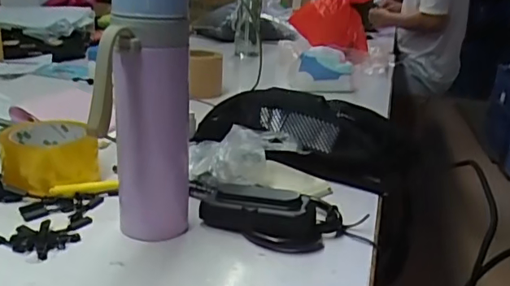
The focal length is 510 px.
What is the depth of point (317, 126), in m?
0.621
